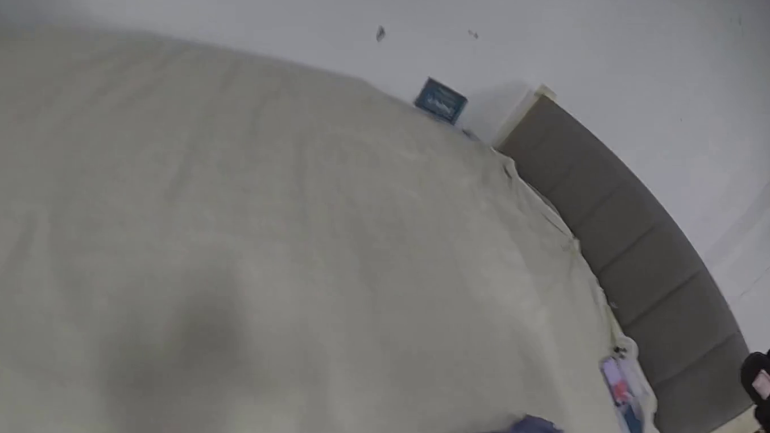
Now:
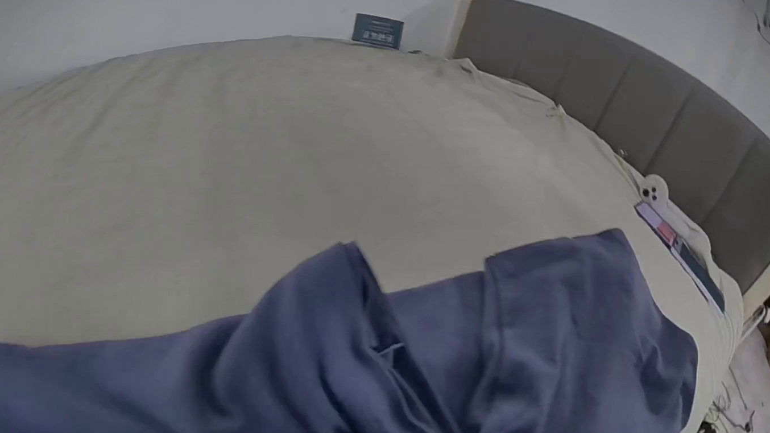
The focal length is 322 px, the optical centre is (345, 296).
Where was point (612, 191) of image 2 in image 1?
[585, 348]
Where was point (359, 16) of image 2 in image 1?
[429, 81]
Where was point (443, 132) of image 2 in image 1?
[471, 277]
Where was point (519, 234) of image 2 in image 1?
[495, 399]
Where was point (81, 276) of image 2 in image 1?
[195, 390]
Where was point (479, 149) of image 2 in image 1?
[493, 302]
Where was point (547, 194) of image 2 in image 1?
[529, 356]
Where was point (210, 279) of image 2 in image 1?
[296, 418]
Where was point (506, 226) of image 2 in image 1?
[488, 391]
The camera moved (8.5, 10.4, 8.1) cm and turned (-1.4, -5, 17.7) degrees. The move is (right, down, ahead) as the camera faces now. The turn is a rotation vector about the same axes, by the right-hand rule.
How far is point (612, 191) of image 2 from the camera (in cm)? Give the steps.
Same point in image 1: (585, 348)
Lens distortion: too large to triangulate
Depth by eye ≈ 39.2 cm
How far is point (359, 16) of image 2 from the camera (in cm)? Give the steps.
Same point in image 1: (429, 81)
Lens distortion: too large to triangulate
Depth by eye ≈ 79.6 cm
